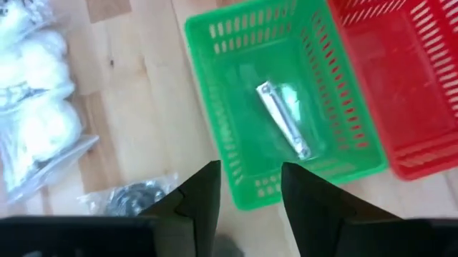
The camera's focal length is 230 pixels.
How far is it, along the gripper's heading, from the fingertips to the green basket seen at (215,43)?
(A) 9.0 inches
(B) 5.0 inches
(B)
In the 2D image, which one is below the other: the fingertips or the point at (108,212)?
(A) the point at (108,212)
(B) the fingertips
(A)
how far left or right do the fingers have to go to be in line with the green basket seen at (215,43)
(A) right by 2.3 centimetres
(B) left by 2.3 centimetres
(B)
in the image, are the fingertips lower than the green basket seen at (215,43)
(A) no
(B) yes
(B)
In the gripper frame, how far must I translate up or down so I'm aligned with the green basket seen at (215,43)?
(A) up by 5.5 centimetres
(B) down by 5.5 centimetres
(A)
